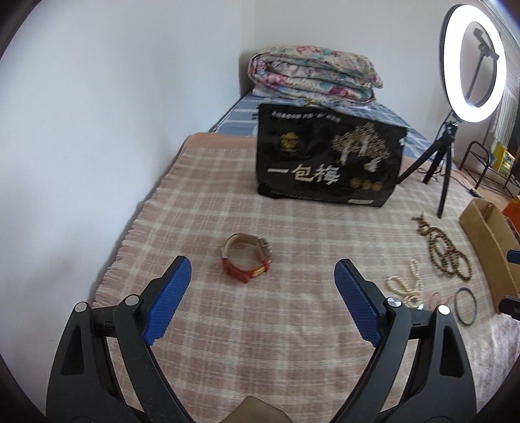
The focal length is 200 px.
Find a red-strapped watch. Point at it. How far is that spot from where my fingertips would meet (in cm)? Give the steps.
Where the fingertips would meet: pixel (260, 257), depth ~ 13.1 cm
Red-strapped watch: pixel (246, 258), depth ~ 23.9 cm
Forward = object depth - fingertip depth = 23.9 - 13.1 = 10.8 cm
Right of the fingertips ~ -1.7 cm
Down from the fingertips ~ 3.0 cm
Straight-line distance = sqrt(forward**2 + right**2 + down**2) = sqrt(10.8**2 + (-1.7)**2 + 3.0**2) = 11.3 cm
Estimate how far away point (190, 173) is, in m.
0.371
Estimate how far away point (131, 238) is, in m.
0.246
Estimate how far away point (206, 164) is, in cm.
39.7
